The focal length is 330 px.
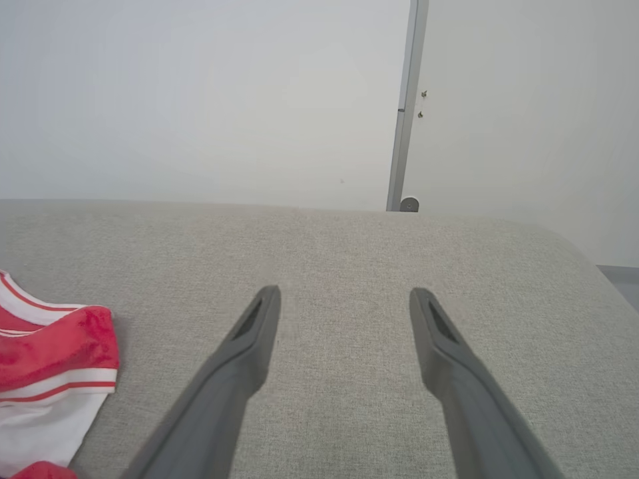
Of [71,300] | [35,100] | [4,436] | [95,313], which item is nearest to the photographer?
[4,436]

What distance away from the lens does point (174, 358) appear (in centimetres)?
26.6

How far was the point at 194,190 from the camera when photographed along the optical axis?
75.2cm

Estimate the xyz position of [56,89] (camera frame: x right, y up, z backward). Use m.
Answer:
(-0.513, 0.293, -0.648)

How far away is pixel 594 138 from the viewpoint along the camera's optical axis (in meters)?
0.64

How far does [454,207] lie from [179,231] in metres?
0.63

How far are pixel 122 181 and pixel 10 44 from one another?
308 mm

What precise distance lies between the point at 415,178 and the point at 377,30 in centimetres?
33.0

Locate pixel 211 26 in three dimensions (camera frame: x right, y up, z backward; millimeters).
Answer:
(-182, 360, -556)

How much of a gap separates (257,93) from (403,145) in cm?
30.9

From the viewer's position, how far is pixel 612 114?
0.61 meters

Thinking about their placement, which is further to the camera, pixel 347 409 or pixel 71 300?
pixel 71 300

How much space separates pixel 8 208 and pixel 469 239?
662mm

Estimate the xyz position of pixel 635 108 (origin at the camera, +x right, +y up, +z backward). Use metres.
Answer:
(0.631, 0.263, -0.593)

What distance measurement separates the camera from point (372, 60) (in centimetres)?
56.0

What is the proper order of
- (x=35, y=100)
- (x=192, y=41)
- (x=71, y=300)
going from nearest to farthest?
(x=71, y=300) → (x=192, y=41) → (x=35, y=100)

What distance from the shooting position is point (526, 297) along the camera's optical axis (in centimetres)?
32.7

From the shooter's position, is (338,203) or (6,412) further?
(338,203)

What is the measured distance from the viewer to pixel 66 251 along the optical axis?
15.11 inches

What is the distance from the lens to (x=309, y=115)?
627mm

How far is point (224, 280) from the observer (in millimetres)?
337

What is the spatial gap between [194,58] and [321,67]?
8.93 inches

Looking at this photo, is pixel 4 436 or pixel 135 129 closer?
pixel 4 436
